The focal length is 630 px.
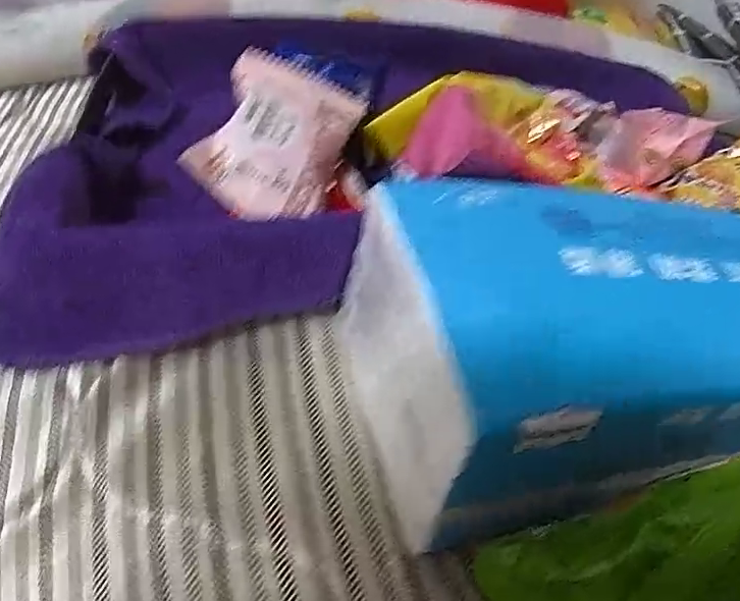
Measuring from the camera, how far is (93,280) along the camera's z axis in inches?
6.69

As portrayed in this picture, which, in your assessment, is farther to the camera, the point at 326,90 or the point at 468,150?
the point at 326,90

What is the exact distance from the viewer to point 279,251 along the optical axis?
18.4 centimetres

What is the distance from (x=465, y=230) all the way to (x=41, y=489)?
0.425 ft

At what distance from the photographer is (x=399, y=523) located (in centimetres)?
15.3

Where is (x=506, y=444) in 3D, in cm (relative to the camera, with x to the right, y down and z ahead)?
(2.6, 2.8, 11.6)

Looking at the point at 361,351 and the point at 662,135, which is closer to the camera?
the point at 361,351

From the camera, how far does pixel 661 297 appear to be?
0.476 ft

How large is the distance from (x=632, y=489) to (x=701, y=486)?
3.7cm

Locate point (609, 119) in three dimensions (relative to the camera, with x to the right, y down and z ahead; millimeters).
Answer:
(117, -100, 305)

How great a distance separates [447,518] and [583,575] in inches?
1.29

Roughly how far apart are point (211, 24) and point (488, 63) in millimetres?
165

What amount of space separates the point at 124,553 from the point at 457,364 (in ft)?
0.310

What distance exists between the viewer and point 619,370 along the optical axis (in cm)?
12.6

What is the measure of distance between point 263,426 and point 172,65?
0.768ft

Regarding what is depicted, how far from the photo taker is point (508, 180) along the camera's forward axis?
0.630 ft

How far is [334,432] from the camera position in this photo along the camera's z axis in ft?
0.574

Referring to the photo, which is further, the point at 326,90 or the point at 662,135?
the point at 662,135

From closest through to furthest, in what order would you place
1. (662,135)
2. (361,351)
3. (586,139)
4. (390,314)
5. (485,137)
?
(390,314) → (361,351) → (485,137) → (662,135) → (586,139)

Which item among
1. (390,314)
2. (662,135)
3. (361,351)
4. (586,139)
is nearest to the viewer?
(390,314)

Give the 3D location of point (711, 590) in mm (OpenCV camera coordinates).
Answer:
(67, 57, 101)

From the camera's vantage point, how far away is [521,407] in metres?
0.116

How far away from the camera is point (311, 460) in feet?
0.547
